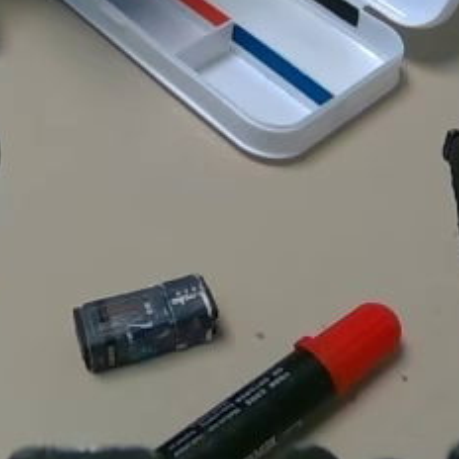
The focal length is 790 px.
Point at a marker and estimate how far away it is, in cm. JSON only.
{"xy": [327, 363], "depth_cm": 22.8}
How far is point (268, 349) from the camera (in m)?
0.24
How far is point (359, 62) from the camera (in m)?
0.33
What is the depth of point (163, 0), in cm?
35.9
